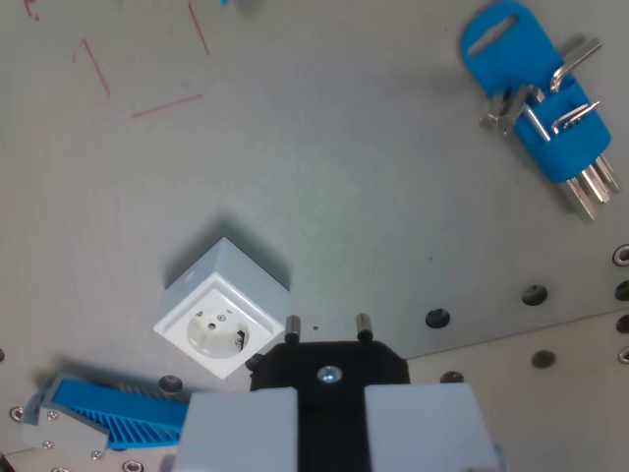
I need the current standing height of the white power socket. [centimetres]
5.0
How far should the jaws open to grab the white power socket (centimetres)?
7.3
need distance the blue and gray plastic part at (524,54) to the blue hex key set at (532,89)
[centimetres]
2.1
